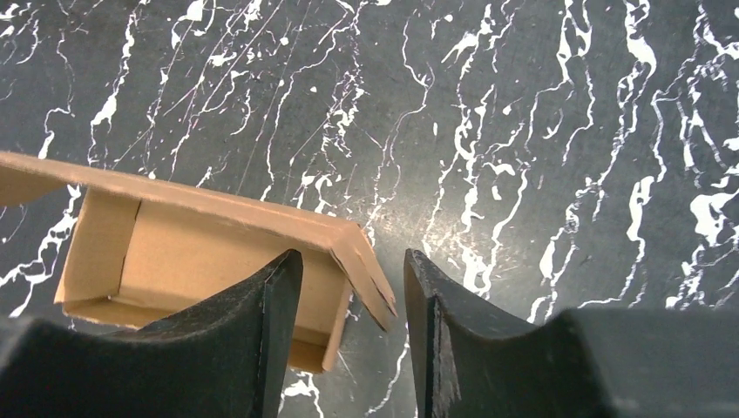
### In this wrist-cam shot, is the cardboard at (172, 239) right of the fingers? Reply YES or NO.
NO

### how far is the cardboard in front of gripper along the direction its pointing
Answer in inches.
3.5

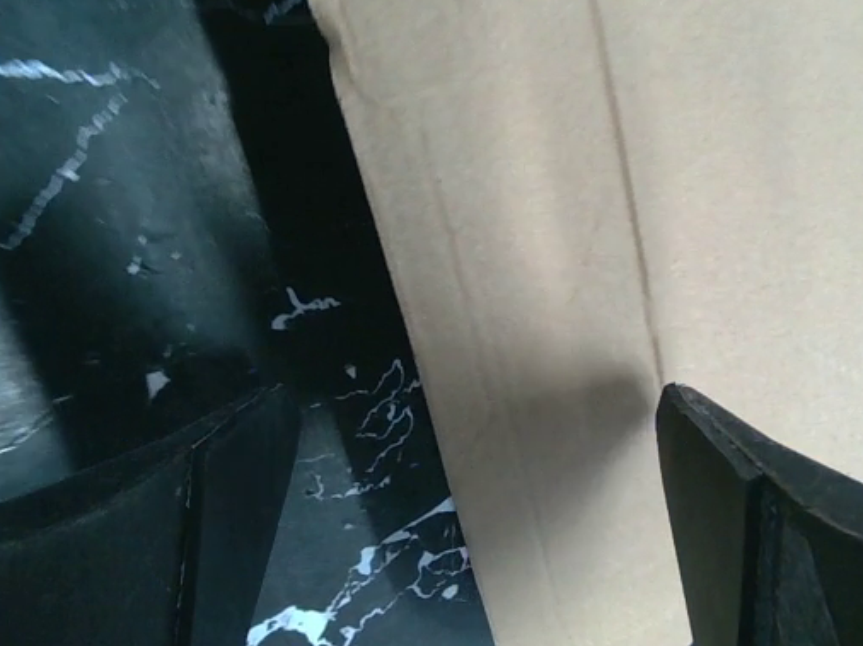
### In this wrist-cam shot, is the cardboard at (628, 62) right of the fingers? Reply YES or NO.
YES

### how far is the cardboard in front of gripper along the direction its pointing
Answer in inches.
1.6

